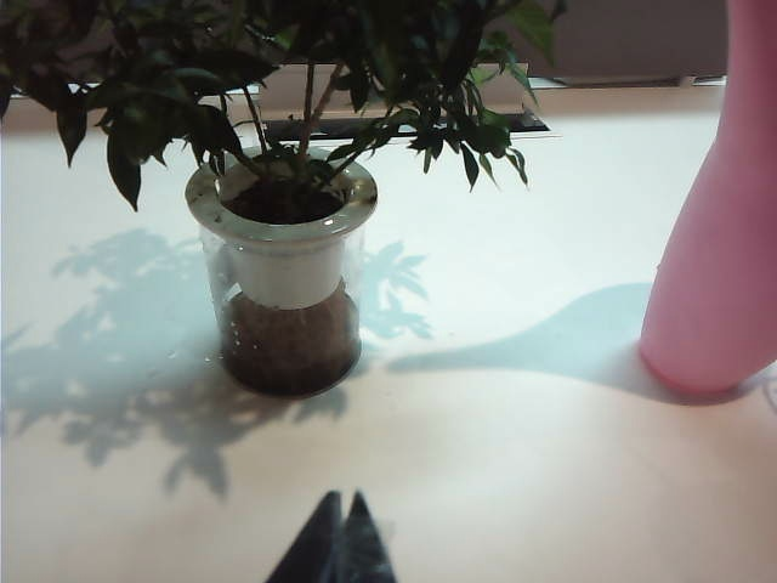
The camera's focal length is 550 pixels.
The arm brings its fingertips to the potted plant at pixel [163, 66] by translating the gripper eight centimetres to the left, five centimetres up and fifteen centimetres forward.
